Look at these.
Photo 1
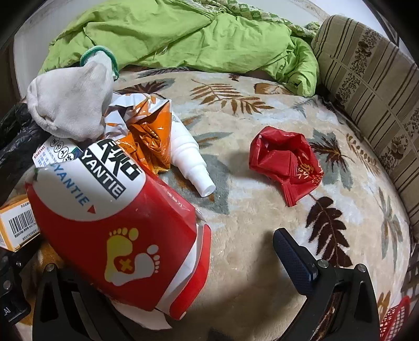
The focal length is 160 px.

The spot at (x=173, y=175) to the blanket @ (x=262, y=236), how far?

88 mm

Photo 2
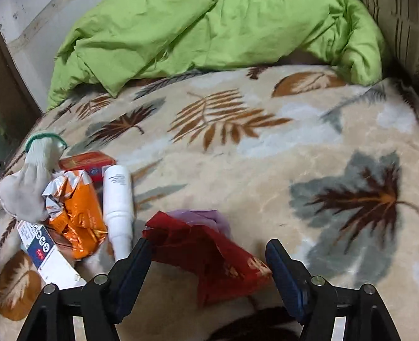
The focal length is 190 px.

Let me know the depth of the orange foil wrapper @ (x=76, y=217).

130 mm

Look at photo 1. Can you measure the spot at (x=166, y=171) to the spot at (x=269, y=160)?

89 mm

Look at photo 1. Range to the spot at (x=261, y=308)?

74 mm

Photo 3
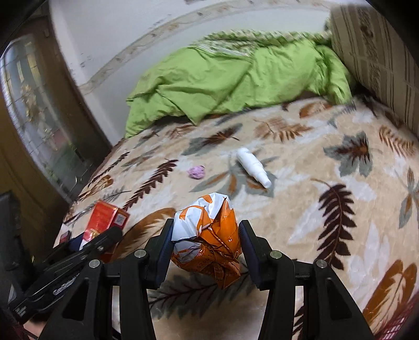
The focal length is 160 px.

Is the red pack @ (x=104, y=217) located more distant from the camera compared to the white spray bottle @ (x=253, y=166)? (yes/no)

No

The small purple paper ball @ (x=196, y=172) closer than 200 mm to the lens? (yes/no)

No

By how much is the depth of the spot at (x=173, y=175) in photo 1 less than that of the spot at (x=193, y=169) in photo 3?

197 mm

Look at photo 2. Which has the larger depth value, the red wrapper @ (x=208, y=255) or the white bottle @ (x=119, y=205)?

The white bottle

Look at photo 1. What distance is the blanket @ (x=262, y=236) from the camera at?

109 mm

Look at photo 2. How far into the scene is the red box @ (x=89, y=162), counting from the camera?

183 mm

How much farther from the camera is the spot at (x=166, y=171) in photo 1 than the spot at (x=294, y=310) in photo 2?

78 mm

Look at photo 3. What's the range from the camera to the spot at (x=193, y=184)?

323 mm

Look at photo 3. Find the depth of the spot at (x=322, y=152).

250 mm

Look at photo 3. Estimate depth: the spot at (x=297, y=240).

162 mm

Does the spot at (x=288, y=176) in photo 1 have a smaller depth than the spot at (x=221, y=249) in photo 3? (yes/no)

No

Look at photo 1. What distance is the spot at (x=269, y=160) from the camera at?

123 mm

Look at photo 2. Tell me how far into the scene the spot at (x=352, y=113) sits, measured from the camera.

205 mm

